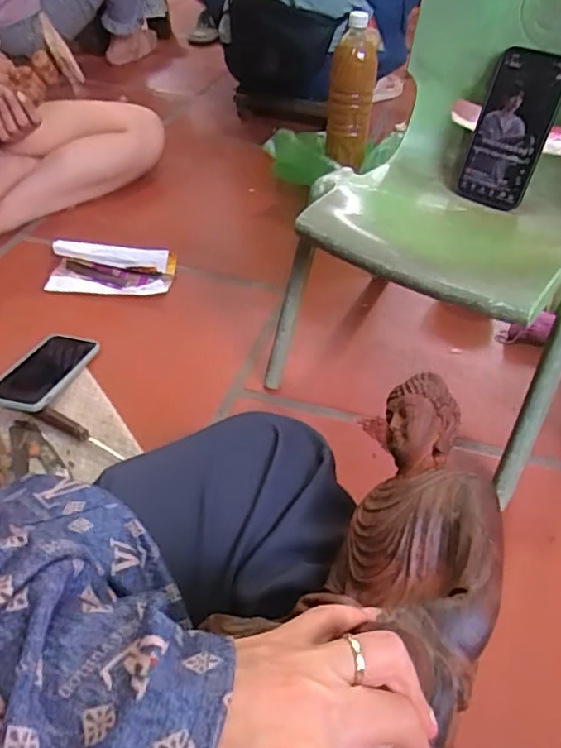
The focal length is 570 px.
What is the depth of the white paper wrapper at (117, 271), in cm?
95.1
